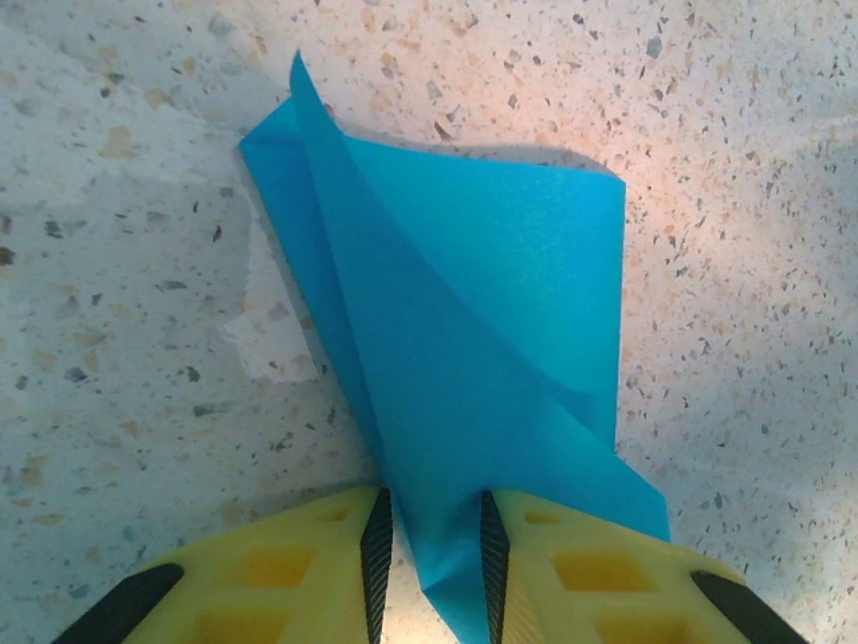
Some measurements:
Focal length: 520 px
wrist cam: the paper at (x=469, y=309) above or below the jaws' center line, how far
Answer in a sentence.
I'd say 3.1 centimetres up.
Tell me the along-axis distance from the gripper's tips to the paper at (x=469, y=309). Tell me briefly.
Looks like 1.9 centimetres.
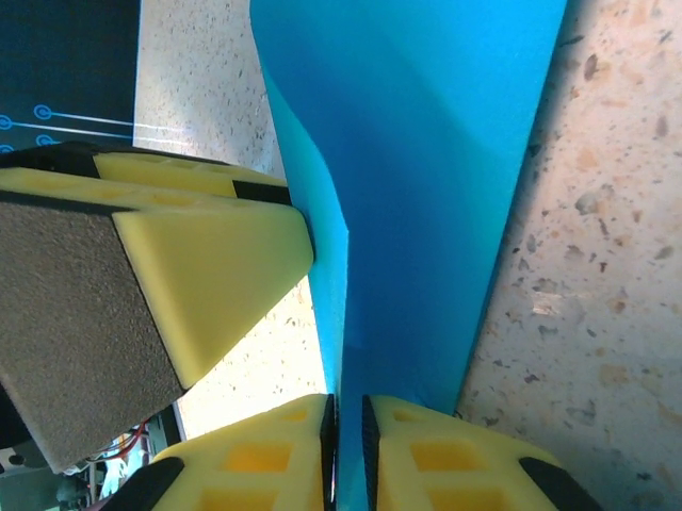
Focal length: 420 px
wrist cam: the paper plane at (x=426, y=160) above or below the jaws' center line, how far
Answer in a sentence.
I'd say 5.2 centimetres up.
Tell me the along-axis distance from the gripper's tips to the paper plane at (x=426, y=160). Tell me briefly.
Looks like 2.1 centimetres.
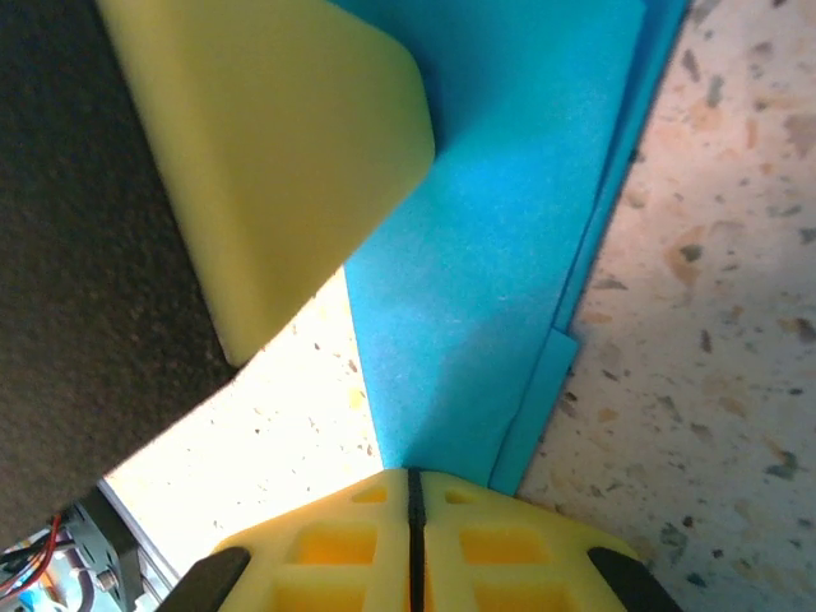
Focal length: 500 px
wrist cam: the folded layers at (x=510, y=230) above or below the jaws' center line, how far
Answer in a sentence.
I'd say 5.3 centimetres up.
